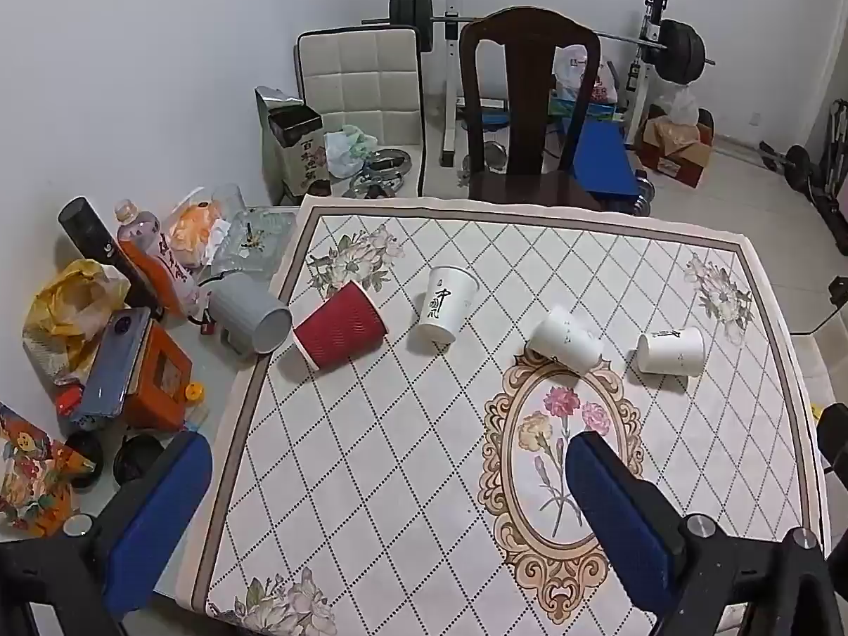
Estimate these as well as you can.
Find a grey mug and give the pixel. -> [249, 313]
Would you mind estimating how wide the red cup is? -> 11.3 cm, roughly.
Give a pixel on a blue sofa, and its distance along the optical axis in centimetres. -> No blue sofa in view, so I can't say.
